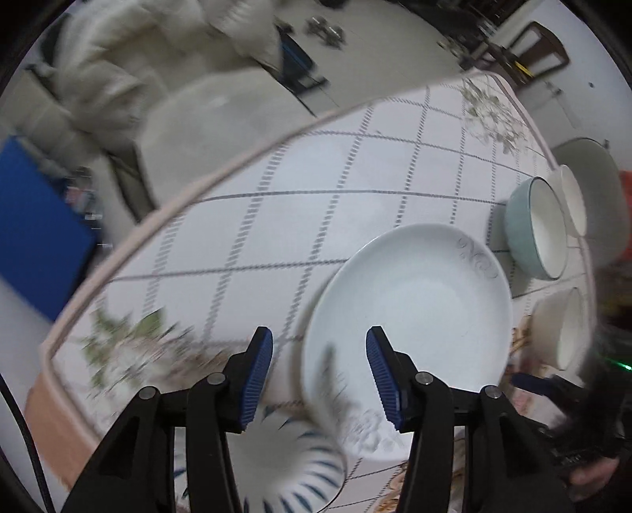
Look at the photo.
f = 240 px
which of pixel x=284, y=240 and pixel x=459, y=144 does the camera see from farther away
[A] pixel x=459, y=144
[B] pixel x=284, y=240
A
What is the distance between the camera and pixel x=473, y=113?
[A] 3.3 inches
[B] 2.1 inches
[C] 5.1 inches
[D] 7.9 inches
D
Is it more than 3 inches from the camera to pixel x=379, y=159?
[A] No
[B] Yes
B
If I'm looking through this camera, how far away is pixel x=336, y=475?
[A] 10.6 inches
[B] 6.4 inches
B
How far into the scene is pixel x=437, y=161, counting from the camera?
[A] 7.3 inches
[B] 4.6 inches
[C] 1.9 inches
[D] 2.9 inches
A
